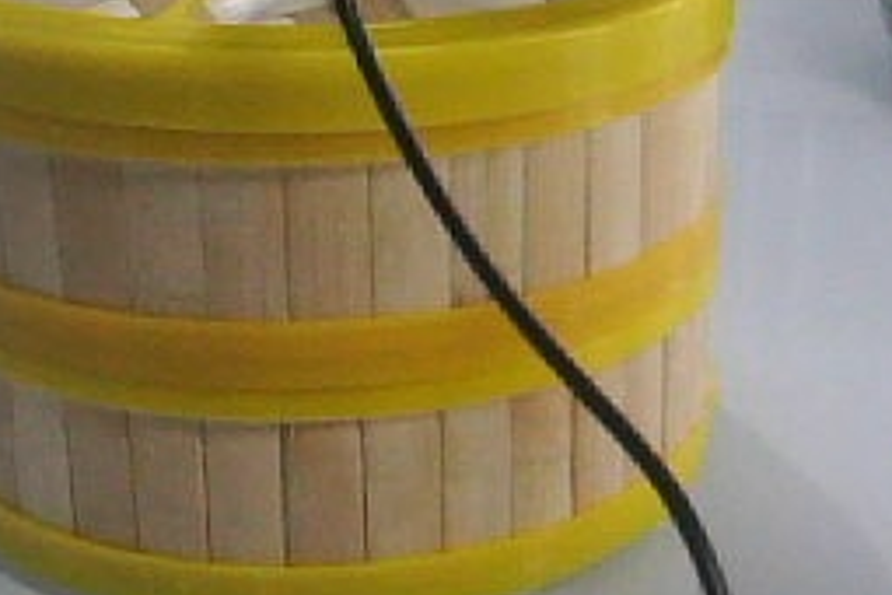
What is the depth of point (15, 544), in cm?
41.7
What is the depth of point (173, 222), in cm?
36.6
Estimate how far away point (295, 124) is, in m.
0.353
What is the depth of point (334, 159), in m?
0.359
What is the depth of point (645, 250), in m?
0.405
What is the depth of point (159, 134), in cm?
35.8
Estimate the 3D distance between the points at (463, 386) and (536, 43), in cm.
7.8
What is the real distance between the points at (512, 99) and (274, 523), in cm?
11.0
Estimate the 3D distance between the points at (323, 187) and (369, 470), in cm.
6.7
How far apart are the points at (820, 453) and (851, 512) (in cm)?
3.2
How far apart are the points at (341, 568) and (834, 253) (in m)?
0.286
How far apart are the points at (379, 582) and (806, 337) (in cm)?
21.0
